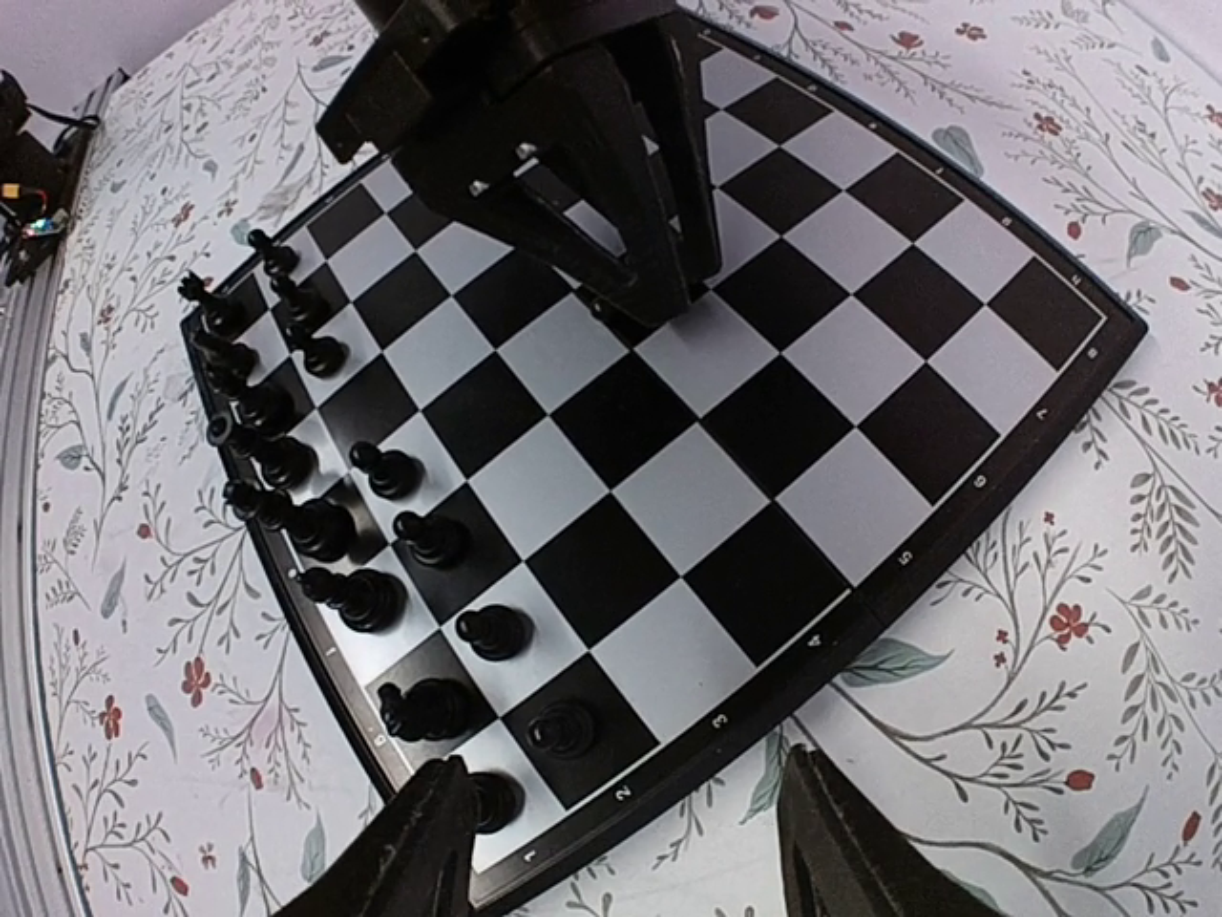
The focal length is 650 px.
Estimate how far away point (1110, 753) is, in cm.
14.0
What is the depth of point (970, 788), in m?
0.148
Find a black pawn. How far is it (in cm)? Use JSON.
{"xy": [392, 469], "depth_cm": 19.3}
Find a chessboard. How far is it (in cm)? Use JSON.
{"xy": [684, 514], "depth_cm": 17.7}
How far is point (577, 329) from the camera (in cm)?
20.4
